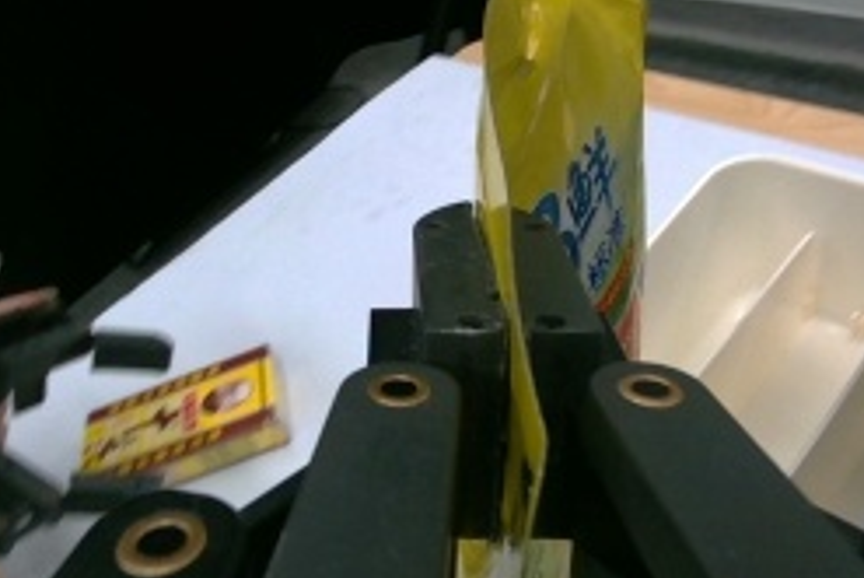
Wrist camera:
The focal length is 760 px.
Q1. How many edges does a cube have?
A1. 12

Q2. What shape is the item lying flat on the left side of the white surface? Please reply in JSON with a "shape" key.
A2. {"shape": "rectangular box"}

Q3. Give an estimate of the distance between the item at column 795, row 306 and the box at column 183, row 418. Report lengths in cm. Leave out the unit.
A3. 32.6

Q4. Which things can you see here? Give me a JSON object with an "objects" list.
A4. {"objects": ["yellow bag", "small yellow and dark red box", "cream container with a divider", "black gripper", "white tabletop"]}

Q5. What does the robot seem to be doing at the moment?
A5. Gripping a yellow bag by its edge

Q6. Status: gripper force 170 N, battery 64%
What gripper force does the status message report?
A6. 170 N

Q7. How long is the box at column 183, row 418 from one end to the other, in cm? Leave out the unit.
A7. 12.4

